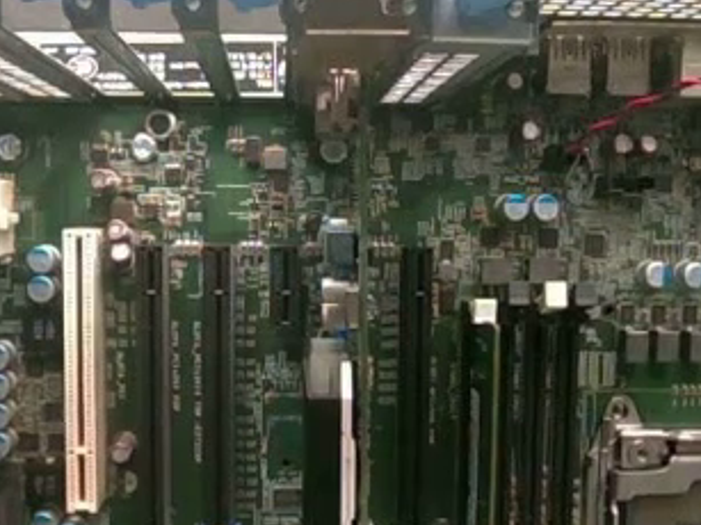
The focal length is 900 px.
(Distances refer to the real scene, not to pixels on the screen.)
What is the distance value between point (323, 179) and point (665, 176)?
108 millimetres

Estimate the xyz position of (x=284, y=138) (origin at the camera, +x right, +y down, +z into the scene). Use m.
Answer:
(-0.021, -0.038, 0.280)

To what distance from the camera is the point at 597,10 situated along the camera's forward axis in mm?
241

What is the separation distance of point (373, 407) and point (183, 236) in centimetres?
8.0

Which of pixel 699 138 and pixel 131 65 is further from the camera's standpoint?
pixel 699 138

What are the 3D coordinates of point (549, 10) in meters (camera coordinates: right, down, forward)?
(0.053, -0.067, 0.244)

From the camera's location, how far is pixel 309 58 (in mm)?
190

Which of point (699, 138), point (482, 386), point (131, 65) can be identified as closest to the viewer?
point (131, 65)

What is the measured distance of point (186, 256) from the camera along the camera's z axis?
0.28 metres

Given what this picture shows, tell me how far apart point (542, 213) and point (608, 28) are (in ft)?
0.19

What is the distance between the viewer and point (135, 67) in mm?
216

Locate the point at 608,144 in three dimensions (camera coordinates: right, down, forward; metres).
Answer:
(0.080, -0.036, 0.283)

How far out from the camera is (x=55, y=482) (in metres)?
0.28

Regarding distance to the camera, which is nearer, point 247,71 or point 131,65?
point 131,65

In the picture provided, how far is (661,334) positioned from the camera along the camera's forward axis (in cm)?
28.6

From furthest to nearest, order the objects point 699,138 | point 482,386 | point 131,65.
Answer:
point 699,138, point 482,386, point 131,65

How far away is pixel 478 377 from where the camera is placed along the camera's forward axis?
0.879ft

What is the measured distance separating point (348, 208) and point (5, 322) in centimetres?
11.2

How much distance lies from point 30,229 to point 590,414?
0.19 m

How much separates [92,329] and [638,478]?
17.7cm

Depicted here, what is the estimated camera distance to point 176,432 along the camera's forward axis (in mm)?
280

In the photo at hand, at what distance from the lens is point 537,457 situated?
28.6 cm

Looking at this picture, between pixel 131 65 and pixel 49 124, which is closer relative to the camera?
pixel 131 65
